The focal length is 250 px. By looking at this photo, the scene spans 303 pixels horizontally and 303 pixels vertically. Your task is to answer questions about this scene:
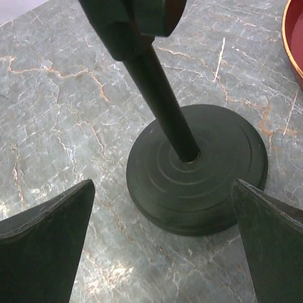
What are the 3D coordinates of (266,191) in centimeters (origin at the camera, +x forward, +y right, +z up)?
(17.4, 8.4, -2.9)

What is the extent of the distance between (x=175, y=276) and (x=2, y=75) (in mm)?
382

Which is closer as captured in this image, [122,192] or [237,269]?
[237,269]

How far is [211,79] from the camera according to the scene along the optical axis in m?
0.248

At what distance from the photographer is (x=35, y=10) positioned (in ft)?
1.590

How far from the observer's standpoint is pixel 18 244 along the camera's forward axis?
0.248 ft

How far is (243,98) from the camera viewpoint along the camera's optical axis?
22.2 cm

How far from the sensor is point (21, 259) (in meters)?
0.077

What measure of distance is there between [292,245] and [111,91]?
248mm

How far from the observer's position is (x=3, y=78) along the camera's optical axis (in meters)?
0.380

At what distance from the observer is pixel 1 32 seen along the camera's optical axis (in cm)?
47.7

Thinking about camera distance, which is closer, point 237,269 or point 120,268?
point 237,269

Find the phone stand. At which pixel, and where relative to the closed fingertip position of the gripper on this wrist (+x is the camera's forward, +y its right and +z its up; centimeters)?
(224, 152), offset (3.2, 4.7, 2.0)

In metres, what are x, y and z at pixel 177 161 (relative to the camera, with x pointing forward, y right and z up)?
(0.187, 0.020, -0.007)

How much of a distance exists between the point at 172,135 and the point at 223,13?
0.747 ft

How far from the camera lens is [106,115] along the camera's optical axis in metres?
0.267

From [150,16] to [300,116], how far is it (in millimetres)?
171
